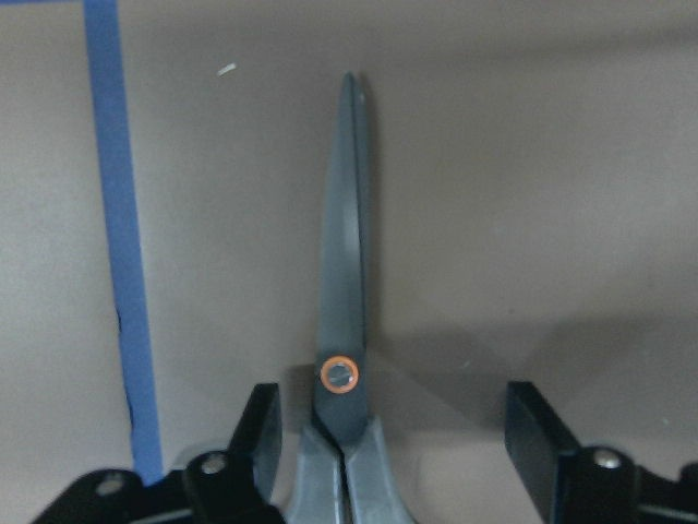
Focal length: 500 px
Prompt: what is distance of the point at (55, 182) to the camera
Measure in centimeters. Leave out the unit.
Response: 15.3

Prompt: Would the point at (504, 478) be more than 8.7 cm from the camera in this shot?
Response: yep

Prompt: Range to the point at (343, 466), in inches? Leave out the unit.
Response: 6.0

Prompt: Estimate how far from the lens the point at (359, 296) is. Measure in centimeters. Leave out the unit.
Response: 14.6

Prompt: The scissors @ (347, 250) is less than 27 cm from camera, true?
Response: yep

